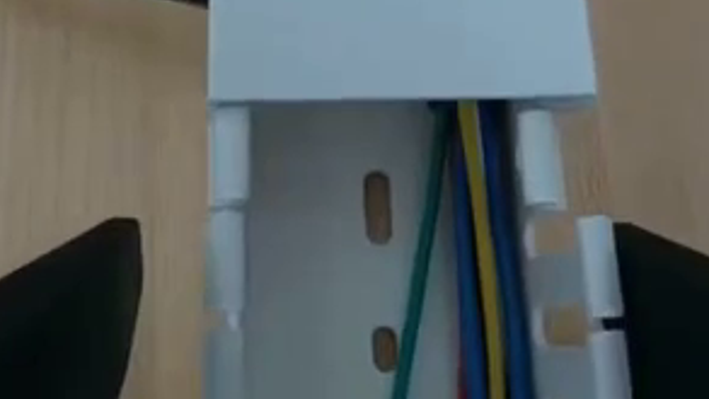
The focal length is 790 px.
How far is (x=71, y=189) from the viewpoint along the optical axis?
0.151m

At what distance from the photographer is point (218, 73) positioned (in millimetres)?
92

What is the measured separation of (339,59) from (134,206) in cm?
7.2

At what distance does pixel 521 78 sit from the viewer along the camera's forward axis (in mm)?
95

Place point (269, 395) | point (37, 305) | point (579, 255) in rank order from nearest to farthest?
1. point (37, 305)
2. point (579, 255)
3. point (269, 395)

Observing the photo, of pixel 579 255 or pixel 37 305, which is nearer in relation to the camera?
pixel 37 305

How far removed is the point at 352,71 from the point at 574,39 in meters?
0.028

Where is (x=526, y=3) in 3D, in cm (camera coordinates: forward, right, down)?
(9.8, 2.1, -2.5)

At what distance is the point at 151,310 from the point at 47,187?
0.032 metres

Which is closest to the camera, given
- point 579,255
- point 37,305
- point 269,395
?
point 37,305

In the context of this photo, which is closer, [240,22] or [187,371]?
[240,22]

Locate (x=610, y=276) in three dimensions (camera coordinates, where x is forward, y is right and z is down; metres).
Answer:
(0.104, 0.033, 0.010)

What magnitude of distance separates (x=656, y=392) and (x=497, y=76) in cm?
4.2

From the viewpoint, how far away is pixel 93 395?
0.287 feet

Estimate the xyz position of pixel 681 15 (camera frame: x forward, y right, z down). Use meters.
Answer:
(0.153, 0.063, -0.036)

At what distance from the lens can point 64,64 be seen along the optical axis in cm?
15.5

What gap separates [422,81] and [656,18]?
8.1 cm

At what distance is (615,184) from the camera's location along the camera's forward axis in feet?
0.484

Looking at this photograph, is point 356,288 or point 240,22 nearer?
point 240,22

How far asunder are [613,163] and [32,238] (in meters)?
0.111

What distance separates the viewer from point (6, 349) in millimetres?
68

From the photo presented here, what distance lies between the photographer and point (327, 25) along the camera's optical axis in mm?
95

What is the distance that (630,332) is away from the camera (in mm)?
103
